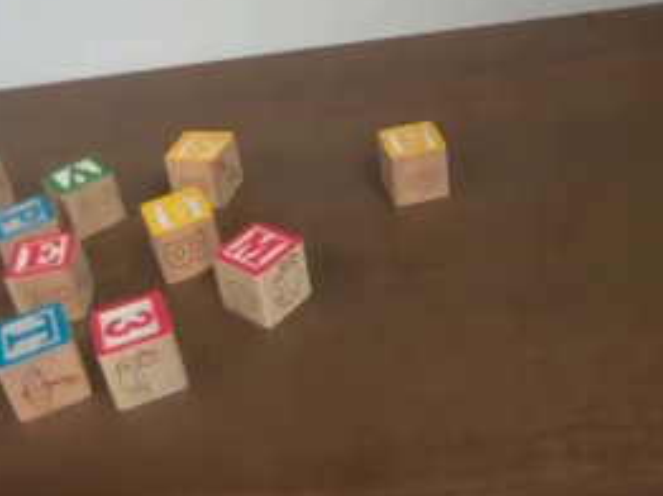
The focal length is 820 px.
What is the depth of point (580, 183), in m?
0.429
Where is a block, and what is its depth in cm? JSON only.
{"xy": [36, 360], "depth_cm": 32.3}
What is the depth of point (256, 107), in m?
0.554
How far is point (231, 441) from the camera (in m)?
0.310
